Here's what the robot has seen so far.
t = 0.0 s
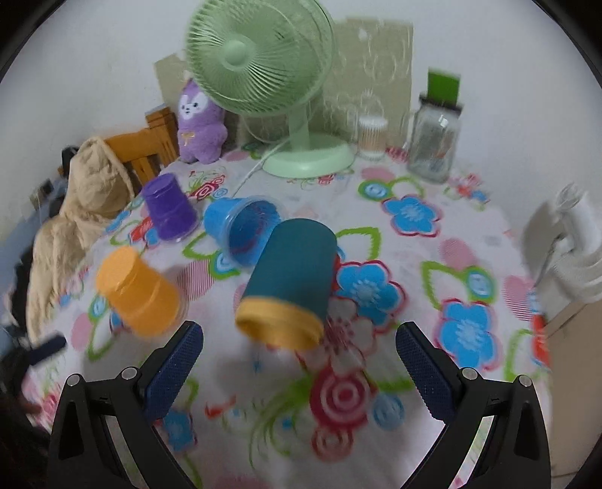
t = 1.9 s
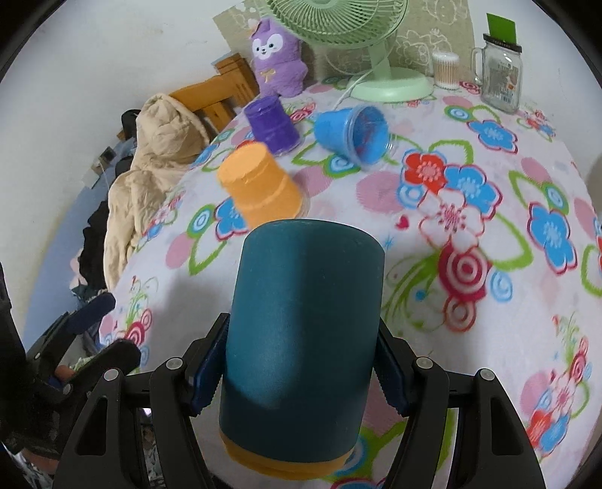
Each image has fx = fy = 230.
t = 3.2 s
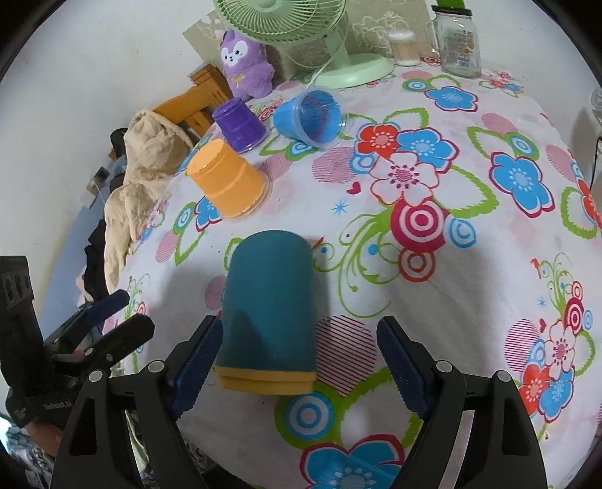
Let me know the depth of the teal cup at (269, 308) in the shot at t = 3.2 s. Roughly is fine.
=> 13 cm
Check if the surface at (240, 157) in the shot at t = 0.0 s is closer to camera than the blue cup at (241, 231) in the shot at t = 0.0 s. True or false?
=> false
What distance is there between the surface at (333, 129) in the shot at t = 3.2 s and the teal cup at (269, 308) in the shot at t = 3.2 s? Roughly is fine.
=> 24 cm
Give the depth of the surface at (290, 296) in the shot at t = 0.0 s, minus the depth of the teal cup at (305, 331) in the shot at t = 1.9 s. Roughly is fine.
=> 8 cm
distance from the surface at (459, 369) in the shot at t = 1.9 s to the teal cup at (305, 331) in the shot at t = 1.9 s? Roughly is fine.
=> 14 cm
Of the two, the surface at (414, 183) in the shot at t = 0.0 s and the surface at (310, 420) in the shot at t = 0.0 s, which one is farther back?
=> the surface at (414, 183) in the shot at t = 0.0 s
